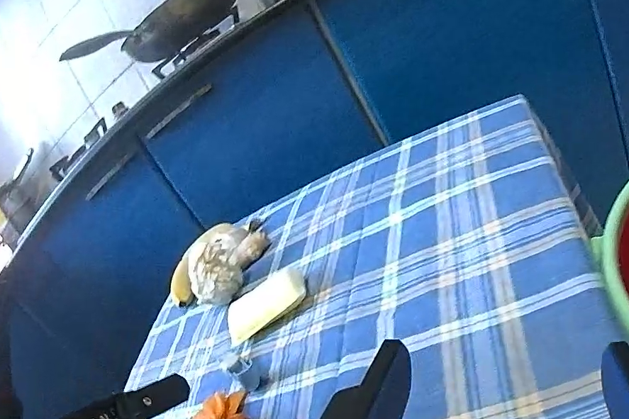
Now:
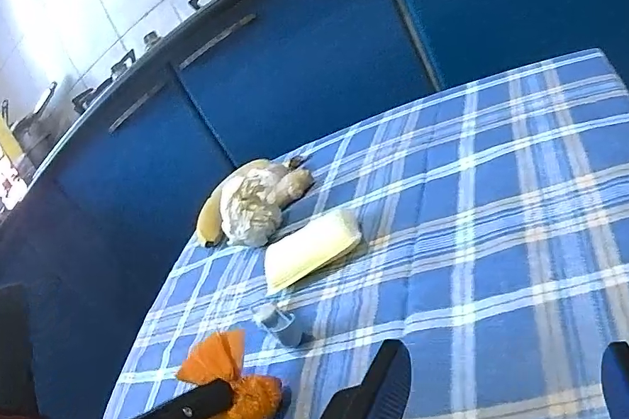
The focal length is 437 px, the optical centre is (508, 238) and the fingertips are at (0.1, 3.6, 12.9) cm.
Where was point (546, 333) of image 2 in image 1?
[449, 367]
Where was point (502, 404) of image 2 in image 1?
out of view
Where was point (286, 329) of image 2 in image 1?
[247, 374]
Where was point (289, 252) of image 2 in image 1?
[248, 307]
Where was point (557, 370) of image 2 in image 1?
[457, 397]
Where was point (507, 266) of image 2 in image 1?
[422, 310]
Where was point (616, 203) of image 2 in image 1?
[516, 245]
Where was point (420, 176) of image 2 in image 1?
[357, 233]
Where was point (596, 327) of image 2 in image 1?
[490, 359]
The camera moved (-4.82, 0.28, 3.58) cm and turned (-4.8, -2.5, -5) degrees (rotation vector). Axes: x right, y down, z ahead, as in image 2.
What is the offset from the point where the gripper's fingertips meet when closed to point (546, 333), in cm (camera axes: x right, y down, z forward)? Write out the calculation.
Same point in image 1: (449, 367)
Lens distortion: small
With the camera's turn undone = (449, 367) rotated by (4.8, 2.5, 5) degrees = (460, 323)
Disparity in x = 460 - 546 = -86 px
Pixels from centre = 460 - 508 = -48 px
Depth = (focal length * move right - pixels from centre * move ahead) / disparity = (437 * (-4.82) - (-48) * 3.58) / (-86) = (-2106.34 - (-171.84)) / (-86) = -1934.5 / (-86) = 22.5 cm
Right of the camera = (x - centre x) * depth / focal length = (546 - 508) * 22.5 / 437 = 2.0 cm
Down from the camera = (y - centre y) * depth / focal length = (333 - 238) * 22.5 / 437 = 4.9 cm
From the fingertips = (right, down, depth) - fingertips = (2.0, 4.9, 22.5) - (0.1, 3.6, 12.9) = (1.9, 1.3, 9.6) cm
Between the fingers? no
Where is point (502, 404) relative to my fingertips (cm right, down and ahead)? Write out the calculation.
Same point in image 1: out of view, so can't triangulate
Depth by eye: about 19.7 cm
Right of the camera: about -0.3 cm
Down from the camera: about 7.9 cm
From the fingertips = (right, down, depth) - fingertips = (-0.3, 7.9, 19.7) - (0.1, 3.6, 12.9) = (-0.4, 4.3, 6.8) cm
Between the fingers? no
